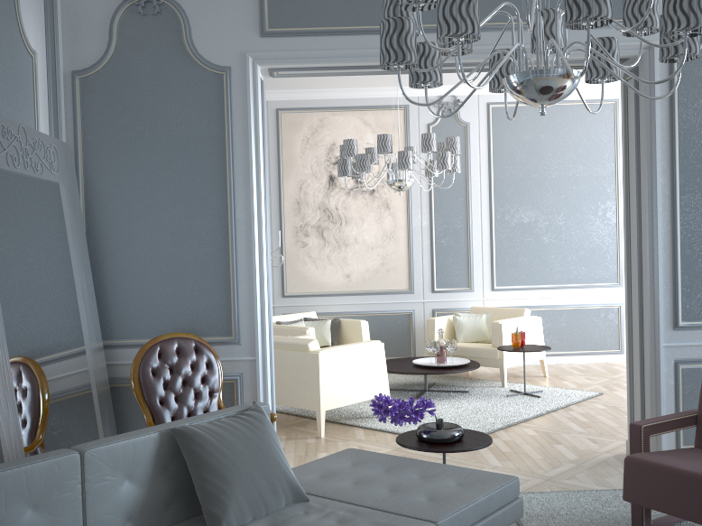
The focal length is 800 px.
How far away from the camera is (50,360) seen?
3278 mm

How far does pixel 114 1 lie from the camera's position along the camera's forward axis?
13.4 feet

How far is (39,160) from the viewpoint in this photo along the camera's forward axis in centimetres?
348

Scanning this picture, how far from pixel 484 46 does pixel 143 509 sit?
2.89m

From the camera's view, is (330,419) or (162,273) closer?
(162,273)

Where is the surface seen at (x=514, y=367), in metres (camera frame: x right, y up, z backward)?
(1.58, -1.01, -7.80)

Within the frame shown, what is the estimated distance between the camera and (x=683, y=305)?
4279 millimetres

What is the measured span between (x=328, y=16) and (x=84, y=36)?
1267 millimetres

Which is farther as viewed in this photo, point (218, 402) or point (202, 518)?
point (218, 402)

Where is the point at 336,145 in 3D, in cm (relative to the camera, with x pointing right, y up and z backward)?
(-15, 114, -780)

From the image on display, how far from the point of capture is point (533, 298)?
26.0 ft

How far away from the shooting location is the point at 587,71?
2816 mm

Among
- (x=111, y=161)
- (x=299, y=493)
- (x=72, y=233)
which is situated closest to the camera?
(x=299, y=493)

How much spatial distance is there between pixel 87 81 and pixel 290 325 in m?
3.41

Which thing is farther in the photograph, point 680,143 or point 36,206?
point 680,143

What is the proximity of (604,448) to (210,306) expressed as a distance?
2.45 metres

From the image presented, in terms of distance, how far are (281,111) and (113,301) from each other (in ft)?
13.2

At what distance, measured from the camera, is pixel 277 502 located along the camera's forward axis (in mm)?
2623

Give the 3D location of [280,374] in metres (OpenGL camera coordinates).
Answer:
(-0.48, -0.76, -5.43)

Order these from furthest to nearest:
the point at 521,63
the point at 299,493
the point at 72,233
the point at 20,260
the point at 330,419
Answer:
the point at 330,419 → the point at 72,233 → the point at 20,260 → the point at 299,493 → the point at 521,63

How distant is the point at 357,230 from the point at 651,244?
12.7 feet

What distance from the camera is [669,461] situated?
3.14m

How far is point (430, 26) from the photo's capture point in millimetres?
4167
